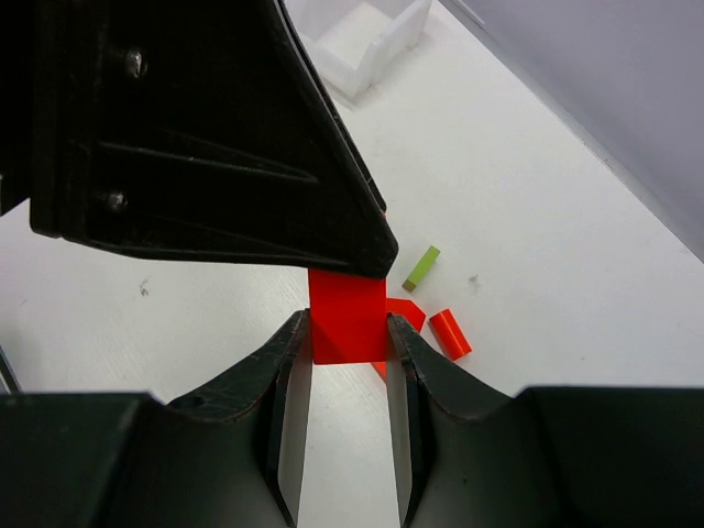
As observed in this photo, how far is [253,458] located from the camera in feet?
0.208

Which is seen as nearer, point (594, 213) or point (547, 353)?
point (547, 353)

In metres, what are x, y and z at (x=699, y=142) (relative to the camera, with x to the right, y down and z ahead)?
(0.406, -0.139, 0.496)

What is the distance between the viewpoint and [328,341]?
142 millimetres

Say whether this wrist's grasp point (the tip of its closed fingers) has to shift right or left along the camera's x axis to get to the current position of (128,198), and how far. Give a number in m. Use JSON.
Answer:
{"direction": "left", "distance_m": 0.049}

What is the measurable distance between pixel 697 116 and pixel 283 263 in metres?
0.573

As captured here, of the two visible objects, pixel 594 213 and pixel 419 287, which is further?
pixel 594 213

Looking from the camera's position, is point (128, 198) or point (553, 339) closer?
point (128, 198)

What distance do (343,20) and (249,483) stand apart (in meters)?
0.670

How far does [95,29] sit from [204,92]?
2.2 cm

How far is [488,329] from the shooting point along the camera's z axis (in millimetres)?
468

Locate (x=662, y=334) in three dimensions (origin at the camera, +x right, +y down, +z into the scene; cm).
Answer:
(35.5, 8.2, 48.3)

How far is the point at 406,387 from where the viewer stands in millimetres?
84

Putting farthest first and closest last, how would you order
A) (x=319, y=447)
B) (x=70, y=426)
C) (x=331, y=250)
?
1. (x=319, y=447)
2. (x=331, y=250)
3. (x=70, y=426)

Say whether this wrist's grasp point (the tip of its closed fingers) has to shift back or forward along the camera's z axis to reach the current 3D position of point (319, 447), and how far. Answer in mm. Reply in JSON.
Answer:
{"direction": "forward", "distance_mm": 262}

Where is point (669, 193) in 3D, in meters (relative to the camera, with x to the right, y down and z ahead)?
(0.414, -0.089, 0.552)

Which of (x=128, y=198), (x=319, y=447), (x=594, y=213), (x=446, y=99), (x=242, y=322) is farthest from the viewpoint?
(x=446, y=99)

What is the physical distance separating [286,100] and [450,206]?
0.446m

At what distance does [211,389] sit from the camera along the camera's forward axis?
83 millimetres

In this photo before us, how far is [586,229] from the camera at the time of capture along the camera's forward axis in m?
0.524

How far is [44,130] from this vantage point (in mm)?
79

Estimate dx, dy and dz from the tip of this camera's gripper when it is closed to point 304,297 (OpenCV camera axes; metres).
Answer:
(-0.047, 0.017, 0.313)

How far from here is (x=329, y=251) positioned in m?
0.119

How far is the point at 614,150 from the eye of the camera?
577 mm

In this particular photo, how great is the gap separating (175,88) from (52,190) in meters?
0.032

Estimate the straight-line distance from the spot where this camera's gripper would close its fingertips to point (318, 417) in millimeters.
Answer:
302

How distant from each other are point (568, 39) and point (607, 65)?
6.3cm
